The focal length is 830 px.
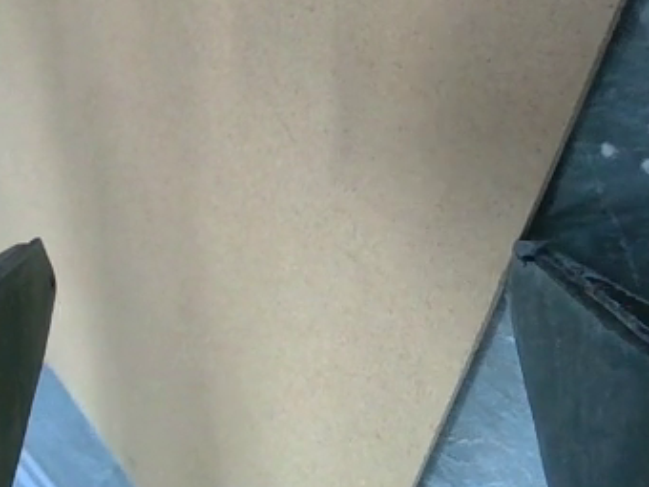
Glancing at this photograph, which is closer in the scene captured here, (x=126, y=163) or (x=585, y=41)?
(x=585, y=41)

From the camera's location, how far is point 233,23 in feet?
0.65

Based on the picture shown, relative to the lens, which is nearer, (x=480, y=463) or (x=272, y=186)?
(x=480, y=463)

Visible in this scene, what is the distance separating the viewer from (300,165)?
0.20m

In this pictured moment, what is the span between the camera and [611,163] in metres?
0.14

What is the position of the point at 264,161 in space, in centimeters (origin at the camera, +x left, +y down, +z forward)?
(1.5, -2.1, 20.7)

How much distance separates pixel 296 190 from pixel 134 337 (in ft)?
0.43

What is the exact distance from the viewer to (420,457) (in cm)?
20.1

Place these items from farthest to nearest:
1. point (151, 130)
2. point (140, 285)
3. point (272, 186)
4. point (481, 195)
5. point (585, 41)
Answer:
point (140, 285), point (151, 130), point (272, 186), point (481, 195), point (585, 41)

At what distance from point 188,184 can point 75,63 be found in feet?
0.22

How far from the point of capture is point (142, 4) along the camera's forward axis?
0.736ft

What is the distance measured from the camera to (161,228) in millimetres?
260

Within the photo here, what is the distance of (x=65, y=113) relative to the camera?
286 millimetres

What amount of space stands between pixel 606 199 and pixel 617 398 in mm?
45

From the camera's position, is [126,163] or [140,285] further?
[140,285]

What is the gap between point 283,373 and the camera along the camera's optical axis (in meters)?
0.23

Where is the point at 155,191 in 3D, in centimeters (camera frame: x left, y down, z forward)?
(5.3, -1.6, 25.5)

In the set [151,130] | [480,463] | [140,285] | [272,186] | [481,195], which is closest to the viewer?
[481,195]

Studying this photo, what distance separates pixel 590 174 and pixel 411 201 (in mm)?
43

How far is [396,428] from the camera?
0.20m

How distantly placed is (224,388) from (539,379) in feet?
0.48

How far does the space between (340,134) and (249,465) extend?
13.1 cm

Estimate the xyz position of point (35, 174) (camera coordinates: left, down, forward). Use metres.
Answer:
(0.117, -0.028, 0.328)
